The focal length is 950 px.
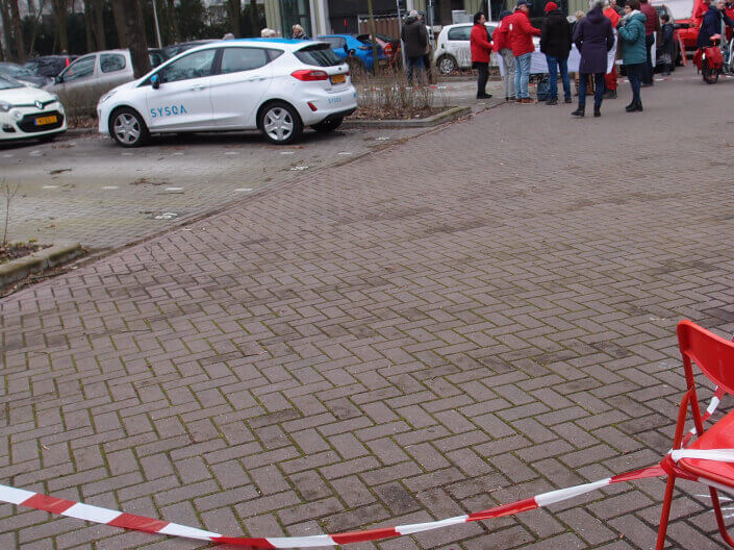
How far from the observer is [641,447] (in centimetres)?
405

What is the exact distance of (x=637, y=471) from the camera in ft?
12.6

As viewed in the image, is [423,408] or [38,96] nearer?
[423,408]

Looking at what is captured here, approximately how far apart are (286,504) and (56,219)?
7718 mm

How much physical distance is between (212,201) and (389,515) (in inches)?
307

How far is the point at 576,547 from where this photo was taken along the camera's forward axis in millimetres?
3372

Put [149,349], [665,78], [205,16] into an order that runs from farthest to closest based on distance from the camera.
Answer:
1. [205,16]
2. [665,78]
3. [149,349]

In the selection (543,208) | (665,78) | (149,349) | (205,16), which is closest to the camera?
(149,349)

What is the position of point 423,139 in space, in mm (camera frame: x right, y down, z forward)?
(884, -2120, 14880)

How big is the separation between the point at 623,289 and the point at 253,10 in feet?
177

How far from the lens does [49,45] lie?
58.1 meters

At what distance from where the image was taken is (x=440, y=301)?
6.35 metres

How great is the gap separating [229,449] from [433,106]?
47.1ft

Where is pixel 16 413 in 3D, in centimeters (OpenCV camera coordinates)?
(-183, 72, 509)

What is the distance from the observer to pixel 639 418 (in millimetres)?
4339

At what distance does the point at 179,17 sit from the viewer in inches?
2186

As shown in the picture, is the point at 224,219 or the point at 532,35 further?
the point at 532,35

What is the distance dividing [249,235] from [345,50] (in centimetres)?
2145

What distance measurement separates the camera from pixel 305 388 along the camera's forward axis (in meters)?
5.05

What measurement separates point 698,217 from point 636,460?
4.72 m

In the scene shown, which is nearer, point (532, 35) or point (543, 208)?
point (543, 208)

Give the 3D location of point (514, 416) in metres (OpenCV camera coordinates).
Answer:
(0.71, 0.67, 4.48)

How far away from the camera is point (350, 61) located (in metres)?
23.8
